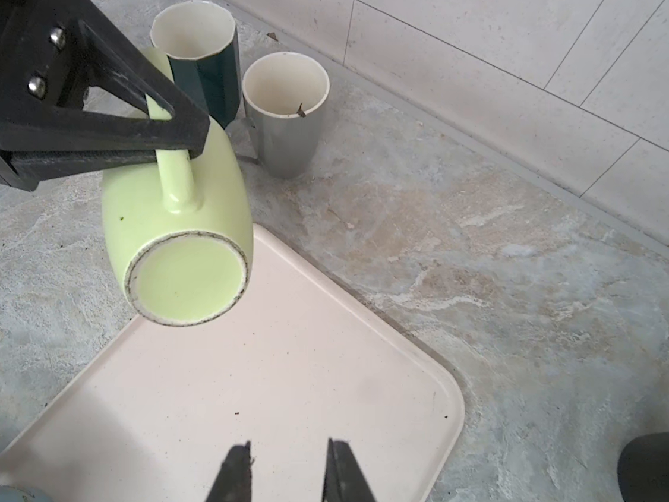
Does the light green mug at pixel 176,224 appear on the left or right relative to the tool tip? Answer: The light green mug at pixel 176,224? left.
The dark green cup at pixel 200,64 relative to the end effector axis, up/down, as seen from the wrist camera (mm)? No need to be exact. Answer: Looks like 56 millimeters up.
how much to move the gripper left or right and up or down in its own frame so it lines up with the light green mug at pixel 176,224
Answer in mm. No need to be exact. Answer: Shift 40 millimeters left and 24 millimeters up.
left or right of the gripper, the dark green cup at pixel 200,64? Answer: Looks like left.
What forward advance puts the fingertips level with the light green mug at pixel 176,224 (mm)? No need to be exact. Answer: That'd be 76 millimeters.
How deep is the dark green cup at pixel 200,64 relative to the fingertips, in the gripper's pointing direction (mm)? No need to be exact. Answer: 346 millimeters in the pointing direction.
